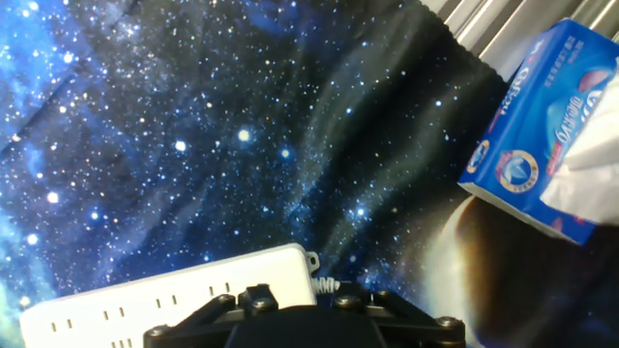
How far are point (64, 288) and point (536, 19) from each other?
(1) 21.7 centimeters
(2) 43.7 centimeters
2
Find the distance between point (414, 293) and point (490, 87).
(1) 17.6 centimeters
(2) 10.1 centimeters
1
depth from camera for point (490, 87)
(1) 35.0 centimeters
(2) 66.0 centimeters
1
Give me the depth of point (64, 288).
(1) 62.7 centimeters
(2) 110.4 centimeters
(3) 35.6 centimeters
3
Depth reading at point (219, 276)?
(1) 32.7 centimeters
(2) 16.2 centimeters
(3) 23.0 centimeters
1
